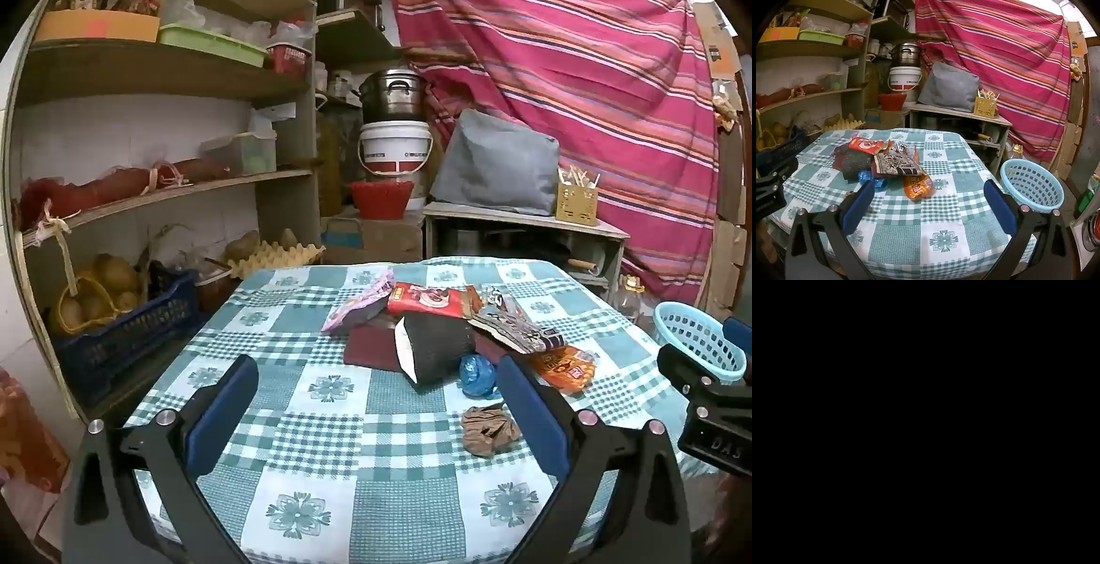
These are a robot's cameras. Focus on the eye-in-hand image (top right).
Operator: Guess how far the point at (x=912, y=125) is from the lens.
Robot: approximately 102.8 cm
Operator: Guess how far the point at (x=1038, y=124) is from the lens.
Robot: approximately 104.0 cm
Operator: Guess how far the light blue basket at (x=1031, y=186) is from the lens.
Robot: approximately 38.3 cm
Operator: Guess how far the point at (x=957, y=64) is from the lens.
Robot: approximately 108.1 cm
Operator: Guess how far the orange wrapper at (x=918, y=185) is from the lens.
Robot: approximately 27.9 cm
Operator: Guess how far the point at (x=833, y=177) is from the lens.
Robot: approximately 28.5 cm
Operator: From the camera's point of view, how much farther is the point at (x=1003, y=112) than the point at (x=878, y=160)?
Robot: approximately 81.6 cm
